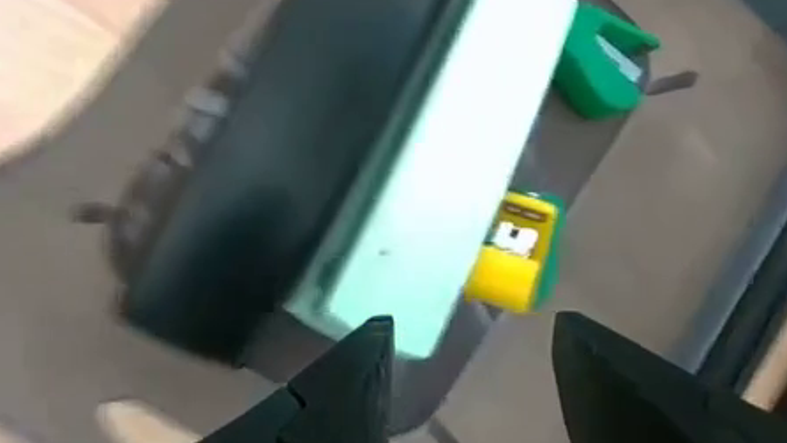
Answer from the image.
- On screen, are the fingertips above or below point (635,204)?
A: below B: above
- A
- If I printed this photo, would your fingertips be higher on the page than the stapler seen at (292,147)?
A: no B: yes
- A
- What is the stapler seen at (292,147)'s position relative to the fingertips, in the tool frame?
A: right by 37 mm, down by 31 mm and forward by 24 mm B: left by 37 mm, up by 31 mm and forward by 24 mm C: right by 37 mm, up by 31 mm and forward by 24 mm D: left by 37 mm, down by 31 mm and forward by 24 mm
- B
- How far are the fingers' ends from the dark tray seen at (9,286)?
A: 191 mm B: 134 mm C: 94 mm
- B
